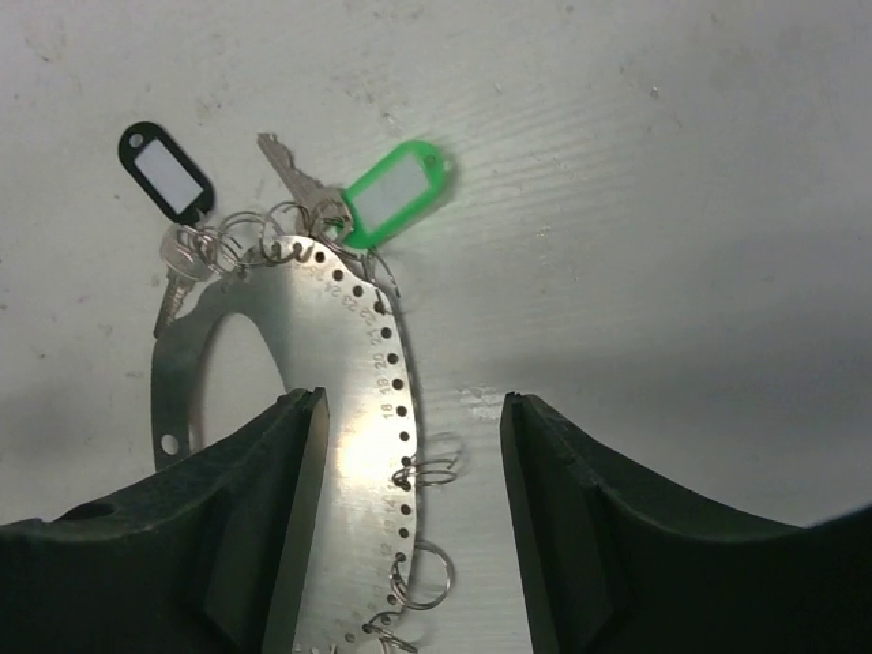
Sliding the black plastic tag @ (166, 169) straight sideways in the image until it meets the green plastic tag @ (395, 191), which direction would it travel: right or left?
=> right
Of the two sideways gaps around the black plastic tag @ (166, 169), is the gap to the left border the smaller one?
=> yes
